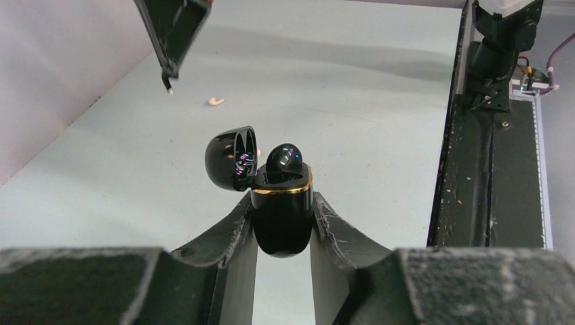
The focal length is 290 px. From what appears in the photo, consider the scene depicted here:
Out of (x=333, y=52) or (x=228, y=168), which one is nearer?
(x=228, y=168)

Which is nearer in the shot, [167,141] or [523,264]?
[523,264]

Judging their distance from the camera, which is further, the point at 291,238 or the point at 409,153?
the point at 409,153

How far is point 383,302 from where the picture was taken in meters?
0.030

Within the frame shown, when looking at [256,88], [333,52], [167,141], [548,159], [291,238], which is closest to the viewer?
[291,238]

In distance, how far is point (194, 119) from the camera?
57.0 cm

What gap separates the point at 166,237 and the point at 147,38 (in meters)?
0.570

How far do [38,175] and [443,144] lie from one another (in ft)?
2.361

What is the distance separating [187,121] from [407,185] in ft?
1.362

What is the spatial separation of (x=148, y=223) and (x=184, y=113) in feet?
0.786

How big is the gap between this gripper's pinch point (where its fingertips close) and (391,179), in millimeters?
327

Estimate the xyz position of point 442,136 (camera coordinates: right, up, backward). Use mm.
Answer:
(250, 43, -476)

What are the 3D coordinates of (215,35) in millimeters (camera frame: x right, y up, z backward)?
(-194, 333, -758)

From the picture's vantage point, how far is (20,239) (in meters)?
0.451

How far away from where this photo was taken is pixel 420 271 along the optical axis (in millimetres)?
32

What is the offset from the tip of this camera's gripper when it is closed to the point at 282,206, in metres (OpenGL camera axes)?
(-0.001, 0.004, 0.049)

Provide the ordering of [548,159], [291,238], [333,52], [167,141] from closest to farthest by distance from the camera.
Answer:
[291,238] < [548,159] < [167,141] < [333,52]

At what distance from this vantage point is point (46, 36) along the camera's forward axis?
55.1 centimetres

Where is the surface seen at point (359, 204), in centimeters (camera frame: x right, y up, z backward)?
(10.0, -5.9, -42.0)

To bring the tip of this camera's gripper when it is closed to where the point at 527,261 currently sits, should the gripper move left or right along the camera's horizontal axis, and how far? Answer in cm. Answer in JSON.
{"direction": "right", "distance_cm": 3.0}

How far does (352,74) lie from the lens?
23.57 inches

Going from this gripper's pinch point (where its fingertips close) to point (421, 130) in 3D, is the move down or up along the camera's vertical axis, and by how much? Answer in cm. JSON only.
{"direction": "up", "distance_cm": 7.4}

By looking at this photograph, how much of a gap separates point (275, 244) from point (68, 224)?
51.4cm

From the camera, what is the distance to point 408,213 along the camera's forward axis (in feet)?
1.321

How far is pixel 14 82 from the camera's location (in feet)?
1.716

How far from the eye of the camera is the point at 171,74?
0.315 meters

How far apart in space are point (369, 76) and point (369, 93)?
52mm
